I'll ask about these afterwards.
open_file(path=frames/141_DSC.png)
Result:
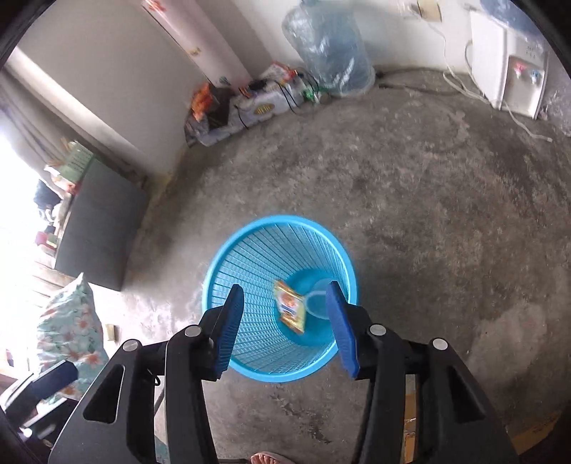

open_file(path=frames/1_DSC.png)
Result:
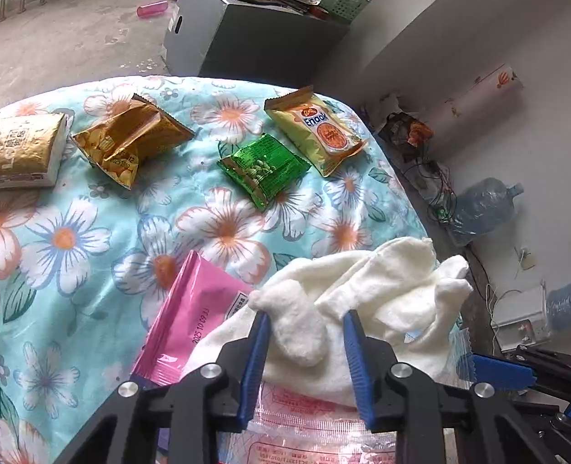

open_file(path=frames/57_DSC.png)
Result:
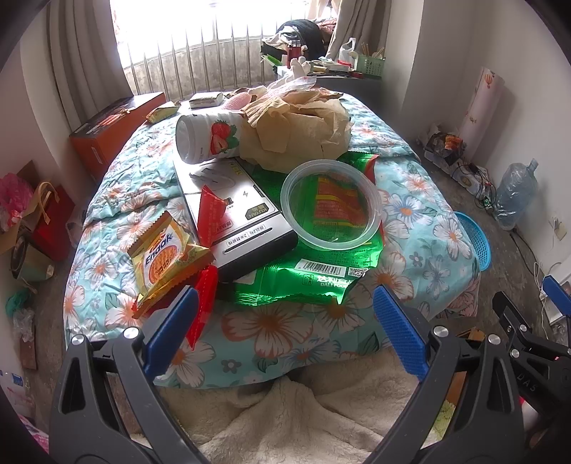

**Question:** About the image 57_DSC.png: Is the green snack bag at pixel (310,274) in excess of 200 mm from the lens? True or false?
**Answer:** False.

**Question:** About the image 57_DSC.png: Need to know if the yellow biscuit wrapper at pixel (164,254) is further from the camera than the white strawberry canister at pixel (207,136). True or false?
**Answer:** False.

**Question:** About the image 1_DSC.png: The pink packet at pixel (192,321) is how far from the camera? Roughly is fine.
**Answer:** That's 147 mm.

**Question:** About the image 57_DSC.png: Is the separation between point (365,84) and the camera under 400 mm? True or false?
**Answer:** False.

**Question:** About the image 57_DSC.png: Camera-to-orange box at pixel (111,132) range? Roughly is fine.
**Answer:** Maybe 640 mm.

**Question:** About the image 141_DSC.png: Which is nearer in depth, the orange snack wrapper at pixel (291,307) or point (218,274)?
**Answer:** That would be point (218,274).

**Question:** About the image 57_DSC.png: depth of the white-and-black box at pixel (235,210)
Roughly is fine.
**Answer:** Close to 204 mm.

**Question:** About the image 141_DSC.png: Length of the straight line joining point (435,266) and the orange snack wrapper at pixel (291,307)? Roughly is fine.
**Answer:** Close to 325 mm.

